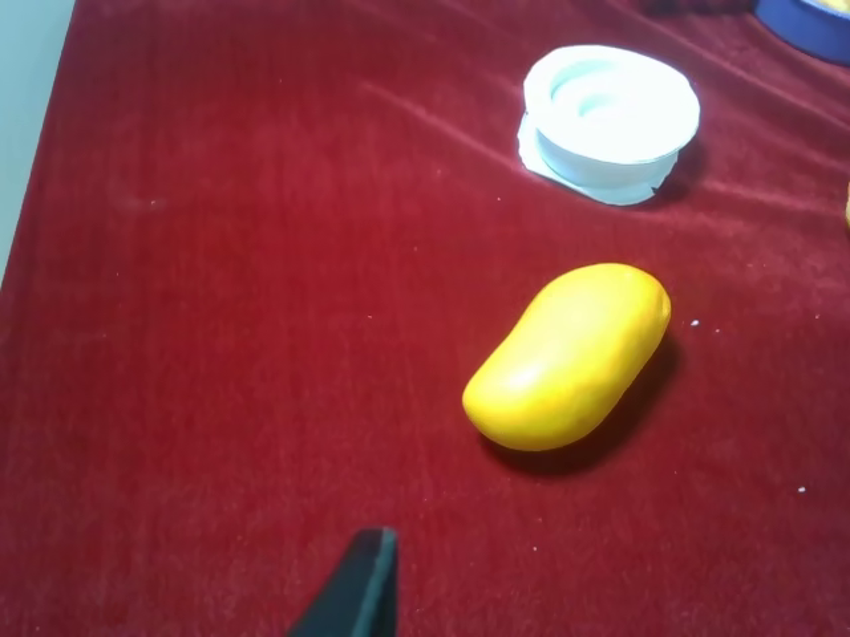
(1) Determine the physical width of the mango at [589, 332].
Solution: Approx. 5.6 centimeters.
